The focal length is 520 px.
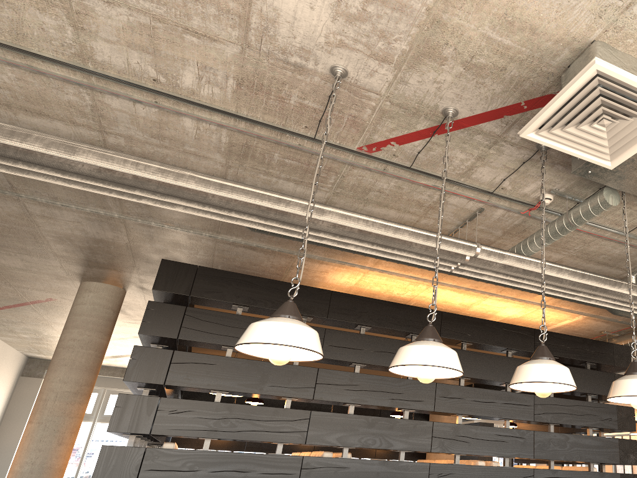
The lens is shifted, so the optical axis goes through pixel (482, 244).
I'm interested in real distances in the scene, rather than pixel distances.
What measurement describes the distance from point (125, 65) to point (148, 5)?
0.56 meters

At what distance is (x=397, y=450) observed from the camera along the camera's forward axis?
5.02m

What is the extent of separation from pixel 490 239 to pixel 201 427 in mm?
2907

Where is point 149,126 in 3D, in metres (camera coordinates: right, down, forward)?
(-2.17, -0.77, 3.37)

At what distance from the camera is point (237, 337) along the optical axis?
15.3 ft

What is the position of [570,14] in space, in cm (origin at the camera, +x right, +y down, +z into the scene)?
(41, -107, 241)

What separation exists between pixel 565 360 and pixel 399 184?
3581 millimetres

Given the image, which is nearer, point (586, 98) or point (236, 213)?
point (586, 98)

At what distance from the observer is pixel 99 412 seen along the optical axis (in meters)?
12.6

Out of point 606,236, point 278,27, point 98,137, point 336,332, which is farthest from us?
point 336,332

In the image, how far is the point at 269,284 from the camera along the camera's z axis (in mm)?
4949

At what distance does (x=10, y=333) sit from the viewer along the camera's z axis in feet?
31.3

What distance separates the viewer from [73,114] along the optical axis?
130 inches

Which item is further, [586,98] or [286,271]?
[286,271]

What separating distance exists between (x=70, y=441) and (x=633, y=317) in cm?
655

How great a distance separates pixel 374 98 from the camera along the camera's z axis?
302 centimetres

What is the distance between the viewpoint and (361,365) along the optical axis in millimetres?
5174

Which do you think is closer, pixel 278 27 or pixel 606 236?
pixel 278 27

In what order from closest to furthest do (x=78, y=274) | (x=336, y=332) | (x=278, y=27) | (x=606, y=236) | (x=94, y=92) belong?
1. (x=278, y=27)
2. (x=94, y=92)
3. (x=606, y=236)
4. (x=336, y=332)
5. (x=78, y=274)

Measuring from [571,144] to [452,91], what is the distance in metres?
0.76

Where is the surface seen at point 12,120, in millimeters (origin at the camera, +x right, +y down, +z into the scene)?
(-3076, -808, 3380)

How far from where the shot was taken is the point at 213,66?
9.29 feet

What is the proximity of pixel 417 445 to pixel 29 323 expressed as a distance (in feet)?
26.1
